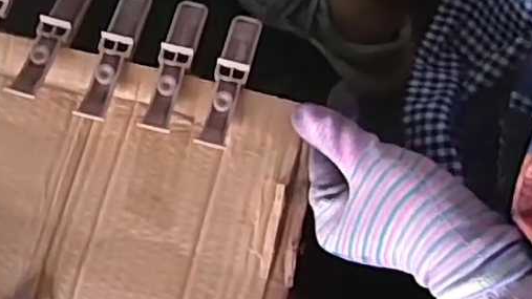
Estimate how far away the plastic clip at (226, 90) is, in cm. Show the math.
Edge pixels: (248, 16), (209, 146)
True size ≈ 8.7 cm
Size in pixels = sqrt((248 - 209)^2 + (146 - 16)^2) = 136 px
Focal length ≈ 670 px
Depth = focal length * true size / size in pixels = 670 * 8.7 / 136 = 42.9 cm
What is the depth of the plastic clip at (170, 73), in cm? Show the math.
Edge pixels: (194, 3), (150, 128)
True size ≈ 8.7 cm
Size in pixels = sqrt((194 - 150)^2 + (128 - 3)^2) = 133 px
Depth = focal length * true size / size in pixels = 670 * 8.7 / 133 = 43.8 cm
